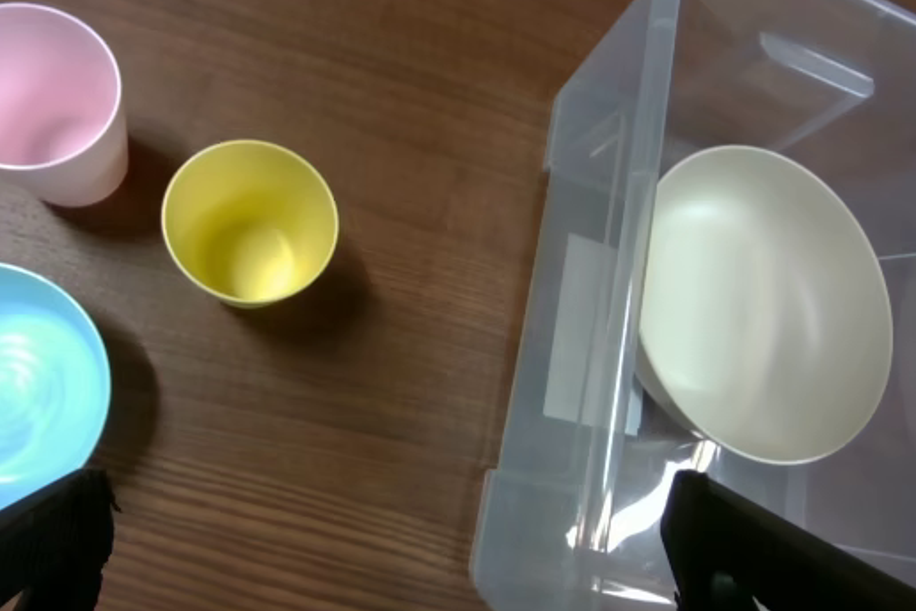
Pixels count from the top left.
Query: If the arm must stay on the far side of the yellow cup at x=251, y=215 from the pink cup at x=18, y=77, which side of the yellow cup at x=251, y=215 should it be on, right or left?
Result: right
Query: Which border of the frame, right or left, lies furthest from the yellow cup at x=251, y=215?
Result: right
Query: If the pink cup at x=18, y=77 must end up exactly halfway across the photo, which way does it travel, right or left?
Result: right
